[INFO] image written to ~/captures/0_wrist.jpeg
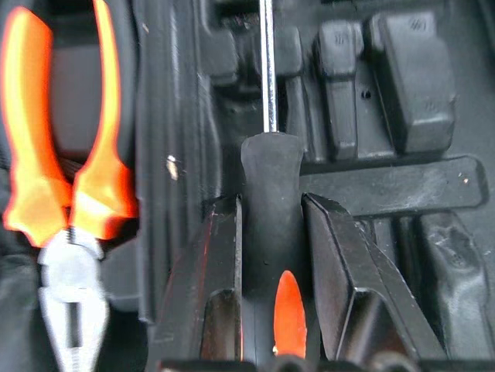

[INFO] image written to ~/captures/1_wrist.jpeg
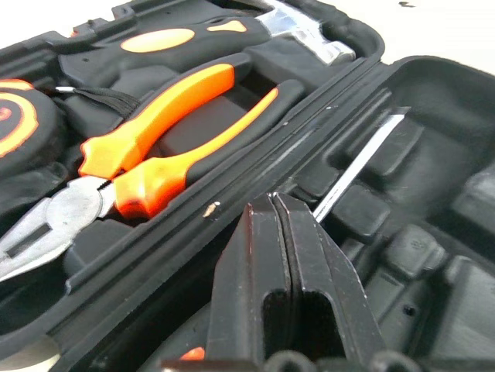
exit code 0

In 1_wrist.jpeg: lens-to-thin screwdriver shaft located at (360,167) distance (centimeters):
12.3
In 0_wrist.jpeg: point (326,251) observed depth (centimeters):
7.1
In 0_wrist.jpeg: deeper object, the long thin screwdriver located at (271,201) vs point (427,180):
point (427,180)
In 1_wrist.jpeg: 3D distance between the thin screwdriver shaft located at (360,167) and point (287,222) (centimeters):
6.2
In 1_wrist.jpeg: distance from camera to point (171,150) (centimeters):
12.6
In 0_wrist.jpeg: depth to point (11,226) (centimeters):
10.6
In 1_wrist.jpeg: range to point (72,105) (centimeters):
13.8
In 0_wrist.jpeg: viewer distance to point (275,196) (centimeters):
8.5
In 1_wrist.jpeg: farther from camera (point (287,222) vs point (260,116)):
point (260,116)
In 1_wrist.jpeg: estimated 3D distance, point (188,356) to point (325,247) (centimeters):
4.4
